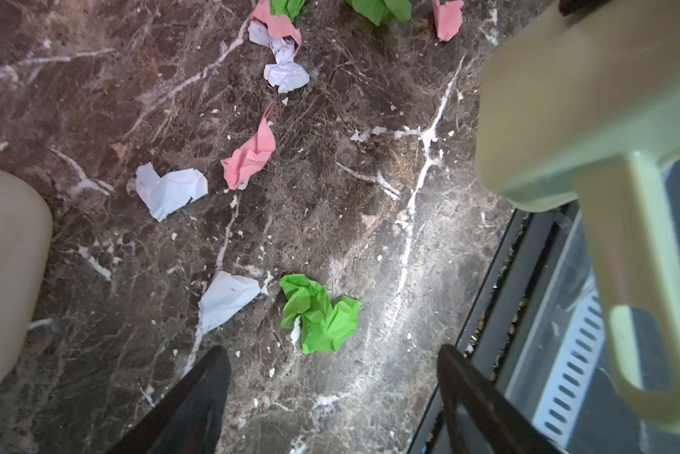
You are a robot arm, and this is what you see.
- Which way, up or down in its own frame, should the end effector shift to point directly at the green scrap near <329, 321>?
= down
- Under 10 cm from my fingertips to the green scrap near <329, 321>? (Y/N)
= N
